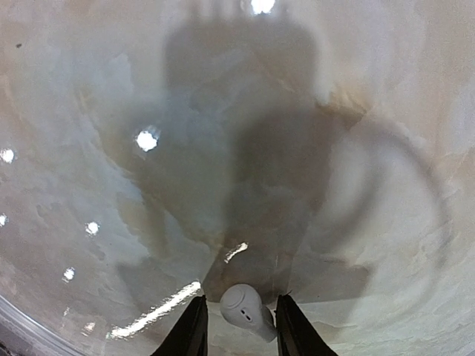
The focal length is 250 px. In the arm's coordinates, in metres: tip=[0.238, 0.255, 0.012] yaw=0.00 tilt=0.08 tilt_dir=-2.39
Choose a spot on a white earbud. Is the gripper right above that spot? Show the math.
White earbud: at (243, 311)
Going straight down, the gripper lands at: (241, 307)
Gap right in the image ~ 0.001 m
Gap up in the image ~ 0.008 m
Image right, in the arm's axes = (cos(yaw), sin(yaw)) = (cos(0.00), sin(0.00)) = (1.000, 0.000)
Image up, in the arm's axes = (-sin(yaw), cos(yaw)) = (0.000, 1.000)
Move = gap right * image right + gap up * image up = 0.001 * (1.000, 0.000) + 0.008 * (0.000, 1.000) = (0.001, 0.008) m
New position = tip + move = (0.238, 0.255) + (0.001, 0.008) = (0.239, 0.263) m
Length of the move = sqrt(0.001**2 + 0.008**2) = 0.008 m
Lined up (within 0.02 m)? 0.008 < 0.02, so yes
